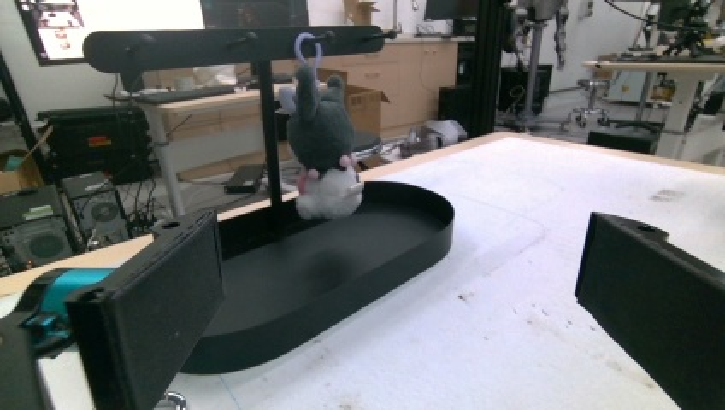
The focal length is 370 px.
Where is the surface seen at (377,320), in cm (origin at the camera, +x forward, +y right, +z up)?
(26.5, 1.0, -8.2)

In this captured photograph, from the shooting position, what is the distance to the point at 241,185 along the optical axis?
7.489ft

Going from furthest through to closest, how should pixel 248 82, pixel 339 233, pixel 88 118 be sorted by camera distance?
1. pixel 88 118
2. pixel 248 82
3. pixel 339 233

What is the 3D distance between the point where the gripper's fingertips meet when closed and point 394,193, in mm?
328

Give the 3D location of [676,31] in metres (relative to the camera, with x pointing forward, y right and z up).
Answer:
(1.838, 1.562, 0.866)

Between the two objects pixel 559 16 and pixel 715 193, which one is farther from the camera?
pixel 559 16

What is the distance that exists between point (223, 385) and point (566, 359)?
209 millimetres

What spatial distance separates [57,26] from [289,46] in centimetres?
146.4

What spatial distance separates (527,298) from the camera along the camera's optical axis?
284mm

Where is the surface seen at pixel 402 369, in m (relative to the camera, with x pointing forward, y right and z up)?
(0.224, 0.024, -0.100)

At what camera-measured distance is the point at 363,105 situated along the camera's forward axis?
7.817 feet

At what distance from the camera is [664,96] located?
345.3cm

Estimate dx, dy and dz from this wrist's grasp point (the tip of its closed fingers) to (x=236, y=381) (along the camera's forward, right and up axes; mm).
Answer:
(106, -84, -98)

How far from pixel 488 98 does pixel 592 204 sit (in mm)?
1164

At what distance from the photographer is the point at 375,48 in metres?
0.36

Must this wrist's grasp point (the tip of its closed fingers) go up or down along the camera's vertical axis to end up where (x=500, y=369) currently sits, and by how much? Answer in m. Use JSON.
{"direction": "down", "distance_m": 0.092}

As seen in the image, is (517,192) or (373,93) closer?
(517,192)

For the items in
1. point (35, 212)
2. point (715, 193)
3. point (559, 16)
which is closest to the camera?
point (715, 193)

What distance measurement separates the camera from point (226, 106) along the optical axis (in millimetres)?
1376

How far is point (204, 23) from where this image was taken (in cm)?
162.0

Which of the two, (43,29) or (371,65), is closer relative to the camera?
(43,29)

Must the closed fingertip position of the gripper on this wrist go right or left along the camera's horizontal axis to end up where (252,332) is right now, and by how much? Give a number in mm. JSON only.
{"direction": "left", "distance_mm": 75}

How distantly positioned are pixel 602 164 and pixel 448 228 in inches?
15.42

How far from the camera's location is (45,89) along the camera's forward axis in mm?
2420

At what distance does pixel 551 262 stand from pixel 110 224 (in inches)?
63.46

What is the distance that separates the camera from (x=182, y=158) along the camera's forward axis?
1.75 m

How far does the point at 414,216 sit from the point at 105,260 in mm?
331
